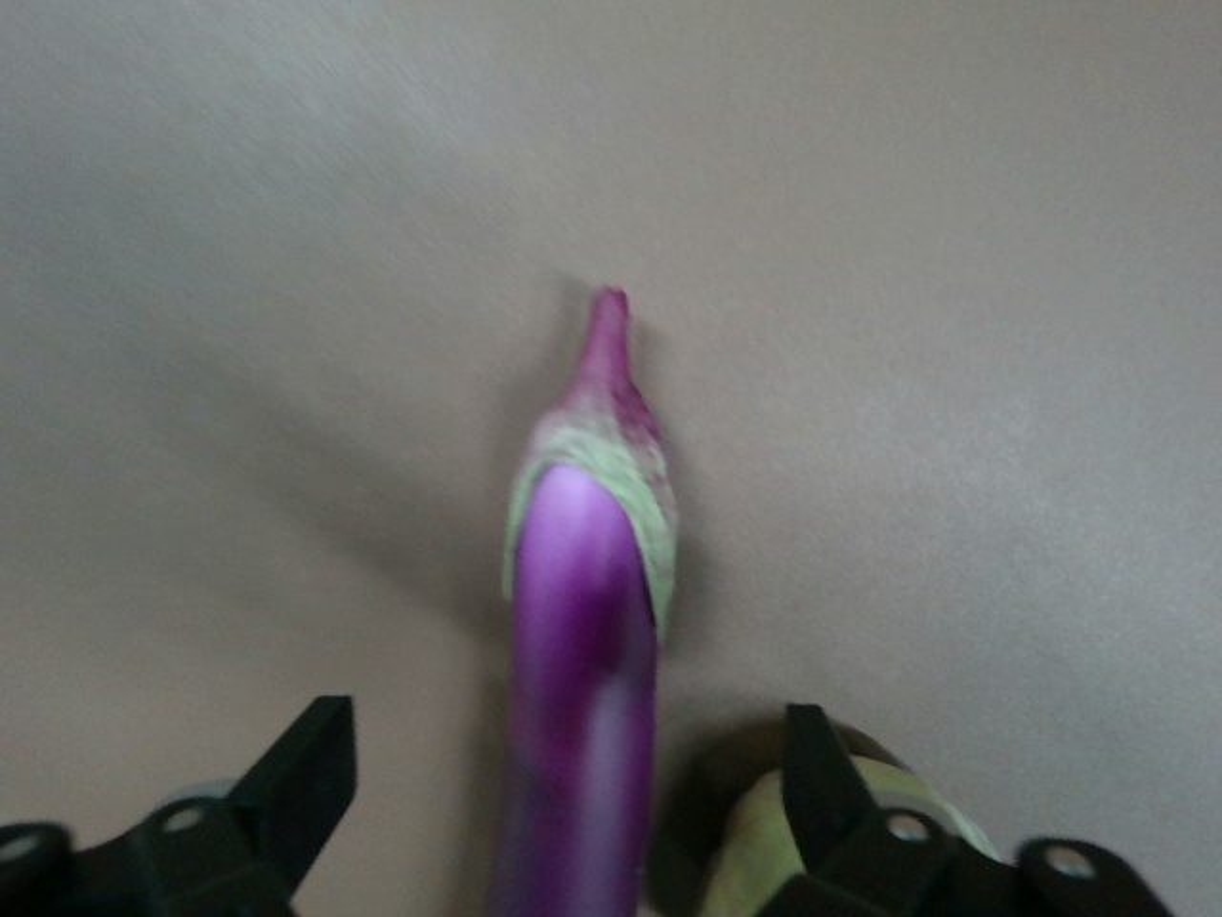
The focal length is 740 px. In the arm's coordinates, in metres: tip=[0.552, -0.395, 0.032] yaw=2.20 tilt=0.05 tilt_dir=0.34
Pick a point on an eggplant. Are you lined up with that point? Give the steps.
Eggplant: pixel (573, 669)
Where the gripper would land: (570, 746)
Error right in the image: about 0.002 m
Error up in the image: about 0.020 m
Image right, in the arm's axes = (cos(yaw), sin(yaw)) = (cos(2.20), sin(2.20)) = (-0.589, 0.808)
Image up, in the arm's axes = (-sin(yaw), cos(yaw)) = (-0.808, -0.589)
Move = error right * image right + error up * image up = 0.002 * (-0.589, 0.808) + 0.020 * (-0.808, -0.589) = (-0.017, -0.010) m
New position = tip + move = (0.552, -0.395) + (-0.017, -0.010) = (0.535, -0.405) m
Length of the move = sqrt((-0.017)^2 + (-0.010)^2) = 0.01972 m
Lined up (within 0.02 m)? 0.01972 < 0.02, so yes
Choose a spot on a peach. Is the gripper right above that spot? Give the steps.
Peach: pixel (753, 853)
Where the gripper would land: (570, 746)
Error right in the image: about 0.042 m
Error up in the image: about -0.031 m
Image right, in the arm's axes = (cos(yaw), sin(yaw)) = (cos(2.20), sin(2.20)) = (-0.589, 0.808)
Image up, in the arm's axes = (-sin(yaw), cos(yaw)) = (-0.808, -0.589)
Move = error right * image right + error up * image up = 0.042 * (-0.589, 0.808) + (-0.031) * (-0.808, -0.589) = (0.000, 0.052) m
New position = tip + move = (0.552, -0.395) + (0.000, 0.052) = (0.552, -0.343) m
Length of the move = sqrt(0.000^2 + 0.052^2) = 0.052 m
Lined up (within 0.02 m)? 0.052 >= 0.02, so no
